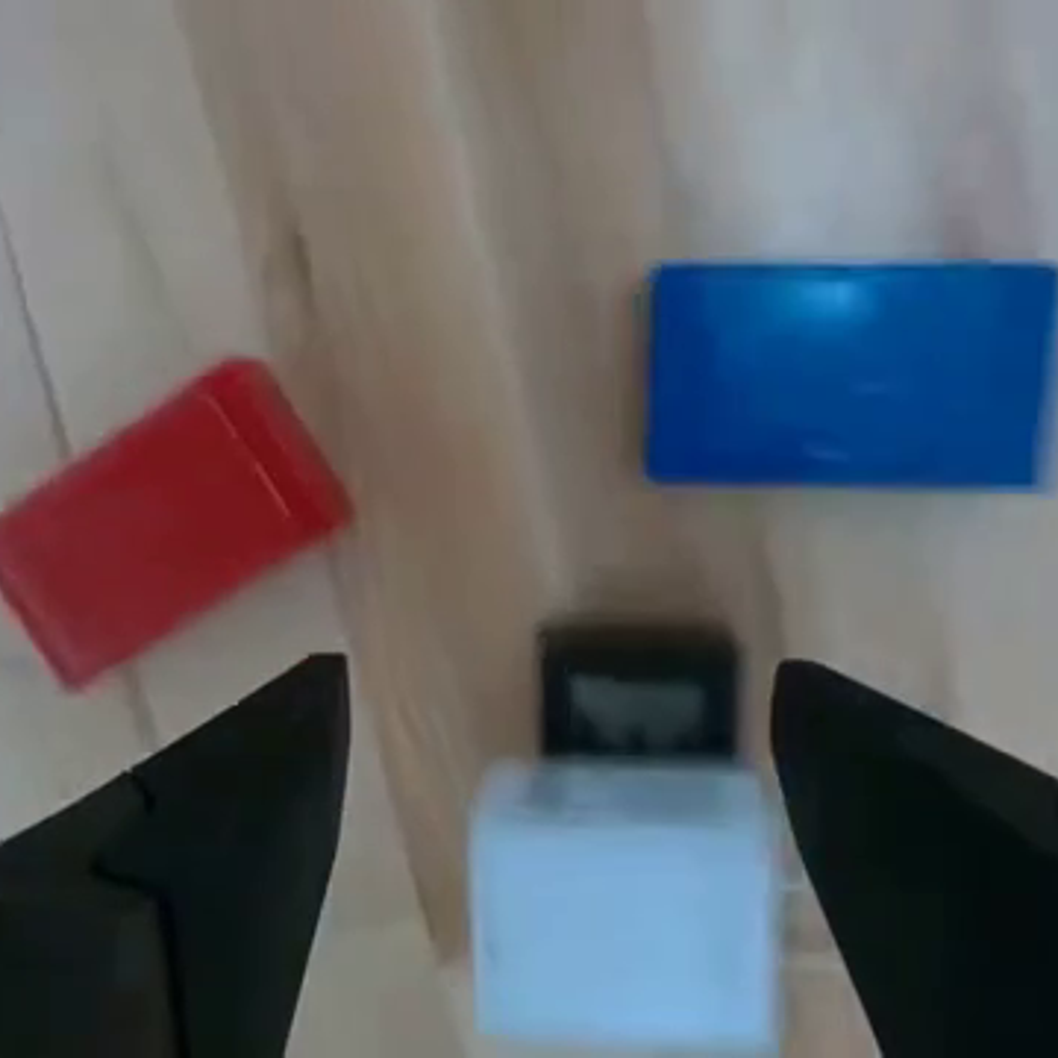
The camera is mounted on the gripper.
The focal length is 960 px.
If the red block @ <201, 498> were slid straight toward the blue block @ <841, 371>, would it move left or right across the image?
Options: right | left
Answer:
right
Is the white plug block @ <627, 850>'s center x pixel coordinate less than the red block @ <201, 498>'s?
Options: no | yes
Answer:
no
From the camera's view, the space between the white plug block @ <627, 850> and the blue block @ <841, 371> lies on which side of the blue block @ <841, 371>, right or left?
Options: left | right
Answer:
left
